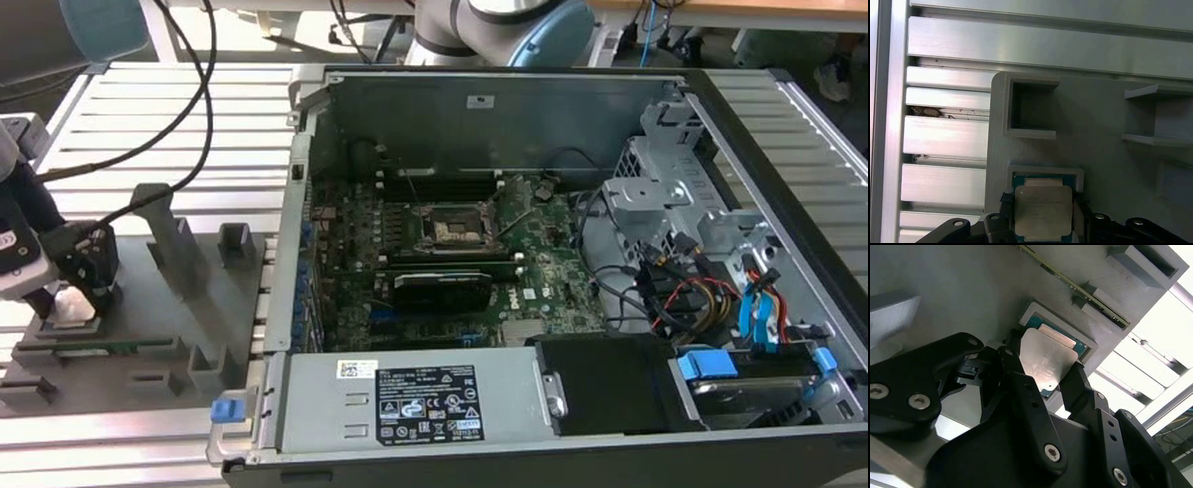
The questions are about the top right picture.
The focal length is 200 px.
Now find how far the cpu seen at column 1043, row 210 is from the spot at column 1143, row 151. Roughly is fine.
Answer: 0.09 m
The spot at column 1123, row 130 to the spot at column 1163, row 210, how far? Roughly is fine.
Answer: 0.08 m
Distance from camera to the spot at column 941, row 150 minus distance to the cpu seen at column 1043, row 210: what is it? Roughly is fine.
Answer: 0.02 m
